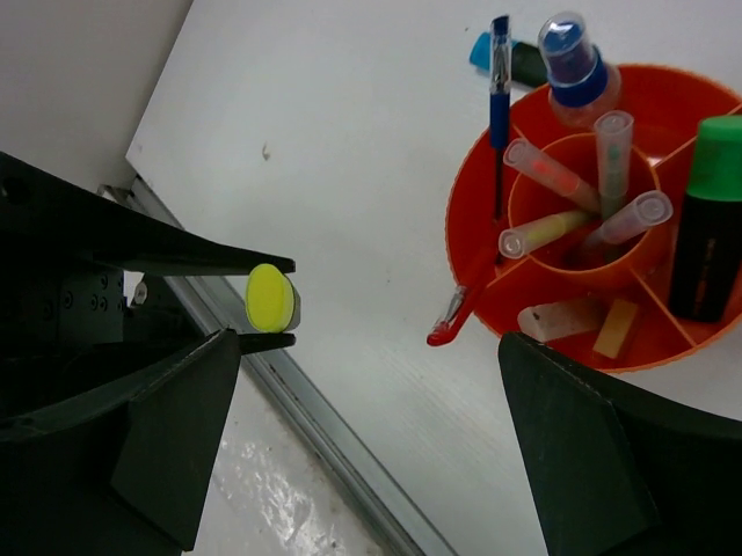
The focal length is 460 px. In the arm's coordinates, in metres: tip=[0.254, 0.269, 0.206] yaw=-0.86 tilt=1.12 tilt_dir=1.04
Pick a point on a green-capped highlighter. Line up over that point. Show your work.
Green-capped highlighter: pixel (710, 220)
Going straight down, the gripper lands at: (533, 347)
Error right in the image ≈ 0.101 m
Error up in the image ≈ 0.053 m
Image right, in the arm's axes = (cos(yaw), sin(yaw)) = (cos(-0.86), sin(-0.86)) = (0.652, -0.758)
Image up, in the arm's axes = (-sin(yaw), cos(yaw)) = (0.758, 0.652)
Move = error right × image right + error up × image up = 0.101 × (0.652, -0.758) + 0.053 × (0.758, 0.652) = (0.106, -0.042) m
Target = tip + move = (0.254, 0.269) + (0.106, -0.042) = (0.360, 0.227) m
Distance to move = √(0.106² + (-0.042)²) = 0.114 m
Lined up already (within 0.02 m)? 0.114 ≥ 0.02, so no
